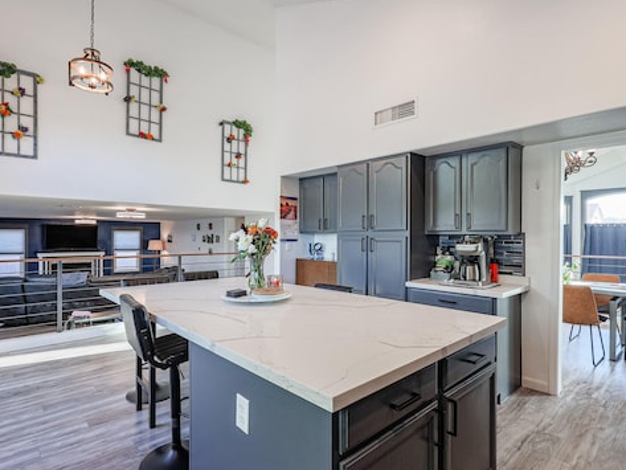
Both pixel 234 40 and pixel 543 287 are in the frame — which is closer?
pixel 543 287

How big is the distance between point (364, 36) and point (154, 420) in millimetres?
3932

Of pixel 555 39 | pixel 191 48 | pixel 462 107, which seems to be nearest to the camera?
pixel 555 39

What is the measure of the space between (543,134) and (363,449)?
9.24 feet

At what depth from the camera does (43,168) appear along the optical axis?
429cm

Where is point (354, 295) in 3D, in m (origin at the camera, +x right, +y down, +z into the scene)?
(0.28, 0.42, 2.54)

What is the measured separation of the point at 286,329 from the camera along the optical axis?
1625 mm

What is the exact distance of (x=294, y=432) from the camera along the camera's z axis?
115 cm

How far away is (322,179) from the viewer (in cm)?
472

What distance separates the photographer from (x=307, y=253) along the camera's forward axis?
17.3 feet

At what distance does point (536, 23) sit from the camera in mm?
2623

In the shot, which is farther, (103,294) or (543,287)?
(543,287)

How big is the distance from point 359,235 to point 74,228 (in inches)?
349

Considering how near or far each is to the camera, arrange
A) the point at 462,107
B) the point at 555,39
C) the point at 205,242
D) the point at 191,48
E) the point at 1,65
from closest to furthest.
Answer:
the point at 555,39 < the point at 462,107 < the point at 1,65 < the point at 191,48 < the point at 205,242

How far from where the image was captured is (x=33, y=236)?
9112mm

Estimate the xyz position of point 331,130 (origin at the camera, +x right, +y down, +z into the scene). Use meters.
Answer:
(0.21, -1.19, 4.17)

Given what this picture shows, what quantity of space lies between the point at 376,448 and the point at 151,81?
557cm

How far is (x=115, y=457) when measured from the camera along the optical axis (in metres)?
2.19

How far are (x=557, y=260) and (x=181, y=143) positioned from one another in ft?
16.4

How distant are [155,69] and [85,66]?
2114 millimetres

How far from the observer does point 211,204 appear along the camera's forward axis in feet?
19.5

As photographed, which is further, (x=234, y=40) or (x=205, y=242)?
(x=205, y=242)

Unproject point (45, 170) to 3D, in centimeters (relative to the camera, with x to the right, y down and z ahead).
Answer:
(-320, -77, 430)
